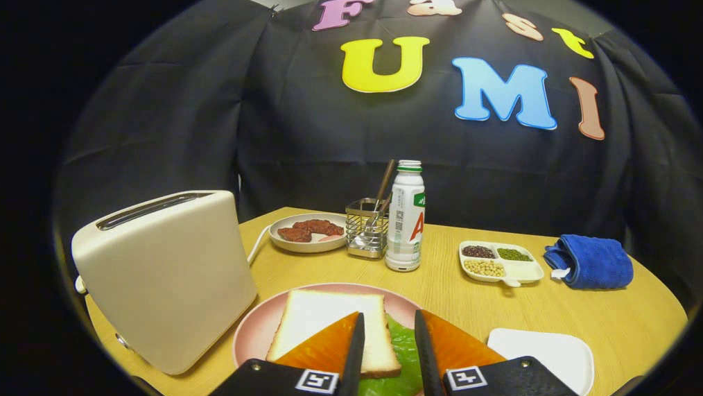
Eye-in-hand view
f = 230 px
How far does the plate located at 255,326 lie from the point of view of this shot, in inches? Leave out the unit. 7.2
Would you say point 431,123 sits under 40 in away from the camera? yes
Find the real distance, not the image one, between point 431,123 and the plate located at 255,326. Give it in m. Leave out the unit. 0.696
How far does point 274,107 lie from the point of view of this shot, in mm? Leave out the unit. 811
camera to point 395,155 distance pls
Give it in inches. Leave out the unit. 26.9
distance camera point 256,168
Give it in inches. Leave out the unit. 34.7
